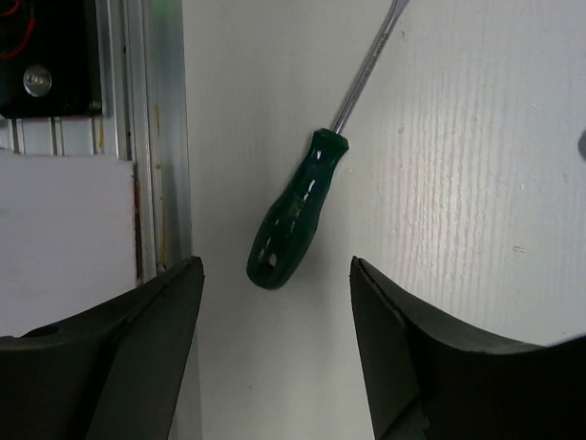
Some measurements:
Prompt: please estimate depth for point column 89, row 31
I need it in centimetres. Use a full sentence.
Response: The distance between the lens and point column 89, row 31 is 23.2 centimeters.

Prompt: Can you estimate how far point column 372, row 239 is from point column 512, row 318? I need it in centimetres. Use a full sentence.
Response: A string stretched from point column 512, row 318 to point column 372, row 239 would measure 9.6 centimeters.

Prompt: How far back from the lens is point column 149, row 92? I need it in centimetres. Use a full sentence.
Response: The estimated depth of point column 149, row 92 from the camera is 23.7 centimeters.

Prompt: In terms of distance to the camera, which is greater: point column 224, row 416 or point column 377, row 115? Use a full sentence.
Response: Seen from the camera, of point column 224, row 416 and point column 377, row 115 the further one is point column 224, row 416.

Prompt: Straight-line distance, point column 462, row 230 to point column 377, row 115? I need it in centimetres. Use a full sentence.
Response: A string stretched from point column 462, row 230 to point column 377, row 115 would measure 8.4 centimeters.

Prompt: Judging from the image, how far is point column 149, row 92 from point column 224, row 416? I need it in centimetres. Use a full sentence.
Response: Point column 149, row 92 and point column 224, row 416 are 22.2 centimeters apart.

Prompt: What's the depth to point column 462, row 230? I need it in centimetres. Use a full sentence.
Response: The photo places point column 462, row 230 at a depth of 22.0 centimeters.

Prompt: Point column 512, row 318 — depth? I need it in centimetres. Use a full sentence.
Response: In camera coordinates, point column 512, row 318 has a depth of 22.1 centimeters.

